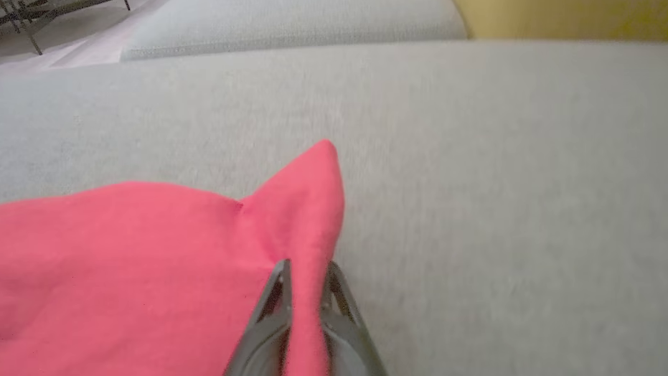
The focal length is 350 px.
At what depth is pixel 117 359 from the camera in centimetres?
9.5

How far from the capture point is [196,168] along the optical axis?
0.207 m

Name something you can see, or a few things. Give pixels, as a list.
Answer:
- garment (58,298)

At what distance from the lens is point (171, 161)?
0.213 meters

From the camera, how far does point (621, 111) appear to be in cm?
23.9

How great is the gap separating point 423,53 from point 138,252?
28.8 cm

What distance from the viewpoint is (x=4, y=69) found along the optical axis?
5.301ft

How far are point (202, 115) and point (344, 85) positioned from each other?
10.7 centimetres

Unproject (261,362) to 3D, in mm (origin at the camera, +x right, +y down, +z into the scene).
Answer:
(-14, 34, 65)

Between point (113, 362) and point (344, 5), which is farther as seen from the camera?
point (344, 5)

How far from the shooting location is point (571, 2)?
1.512ft

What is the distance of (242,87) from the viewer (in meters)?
0.290

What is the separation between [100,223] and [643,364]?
0.682 feet

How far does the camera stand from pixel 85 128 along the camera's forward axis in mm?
258

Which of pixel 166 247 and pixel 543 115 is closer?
pixel 166 247

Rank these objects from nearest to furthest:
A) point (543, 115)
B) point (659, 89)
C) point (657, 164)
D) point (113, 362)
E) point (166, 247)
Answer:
point (113, 362) → point (166, 247) → point (657, 164) → point (543, 115) → point (659, 89)

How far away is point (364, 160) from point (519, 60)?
189 mm

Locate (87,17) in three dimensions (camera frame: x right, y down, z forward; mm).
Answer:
(-1532, -1066, 2212)
